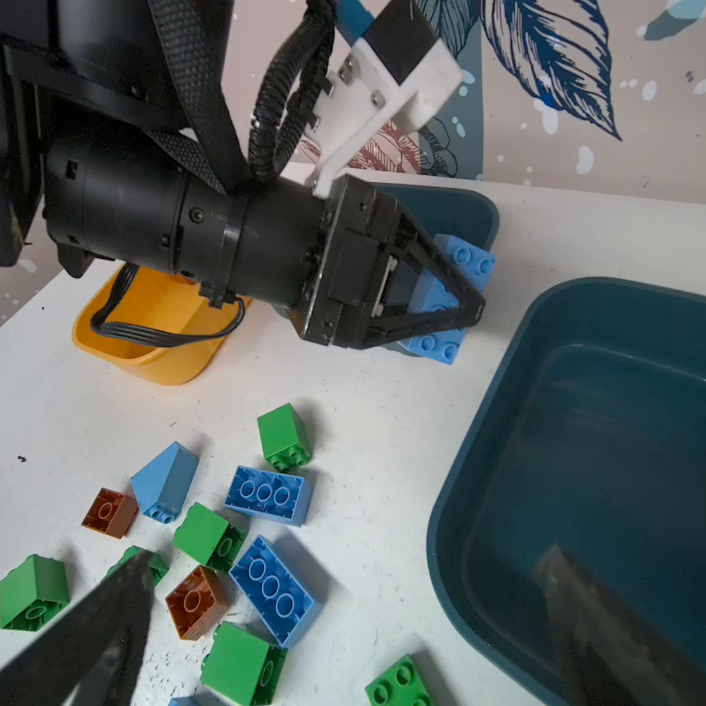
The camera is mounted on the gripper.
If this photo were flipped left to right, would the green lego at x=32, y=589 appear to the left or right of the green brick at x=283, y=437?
right

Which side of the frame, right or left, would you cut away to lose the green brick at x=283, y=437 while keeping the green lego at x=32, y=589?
right

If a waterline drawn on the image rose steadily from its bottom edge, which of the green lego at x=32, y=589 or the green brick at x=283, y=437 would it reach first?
the green lego

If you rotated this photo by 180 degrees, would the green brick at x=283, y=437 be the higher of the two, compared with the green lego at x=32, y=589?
no

